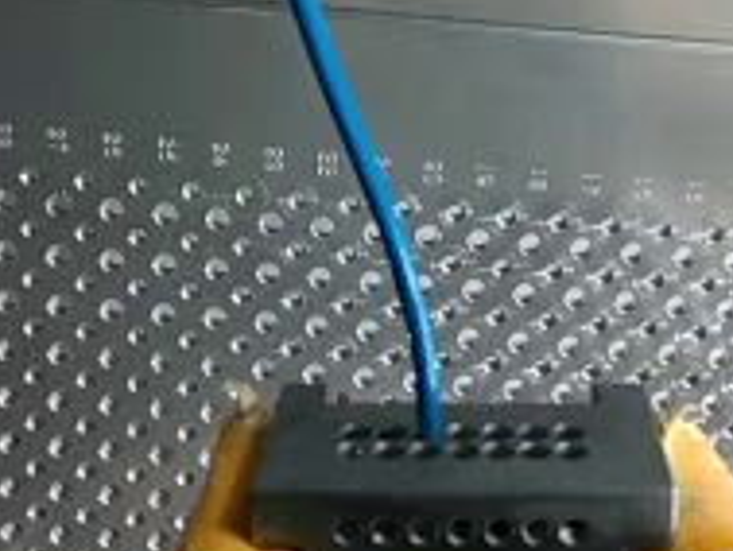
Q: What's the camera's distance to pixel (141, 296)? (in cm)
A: 46.0 centimeters
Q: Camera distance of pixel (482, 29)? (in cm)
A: 42.3 centimeters
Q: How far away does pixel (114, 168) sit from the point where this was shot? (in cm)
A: 44.6 centimeters
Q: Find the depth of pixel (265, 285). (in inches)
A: 17.9 inches
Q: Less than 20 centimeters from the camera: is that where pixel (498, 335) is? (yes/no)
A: no
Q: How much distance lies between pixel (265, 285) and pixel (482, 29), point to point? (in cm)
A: 12.8 centimeters
